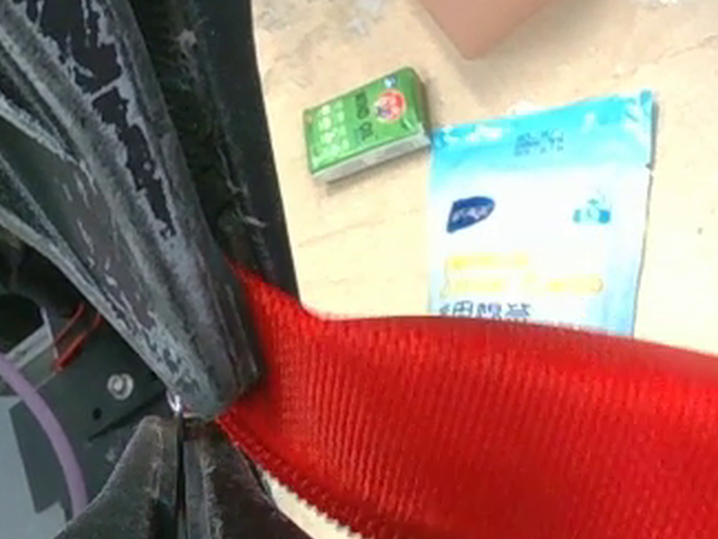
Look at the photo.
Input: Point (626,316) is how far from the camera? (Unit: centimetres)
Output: 38.7 cm
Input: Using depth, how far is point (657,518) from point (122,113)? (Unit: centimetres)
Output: 6.5 cm
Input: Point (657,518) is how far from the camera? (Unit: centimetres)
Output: 9.8 cm
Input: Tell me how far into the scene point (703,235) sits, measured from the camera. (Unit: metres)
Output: 0.388 m
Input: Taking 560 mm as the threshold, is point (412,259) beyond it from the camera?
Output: no
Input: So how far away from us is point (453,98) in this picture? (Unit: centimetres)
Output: 45.6 cm
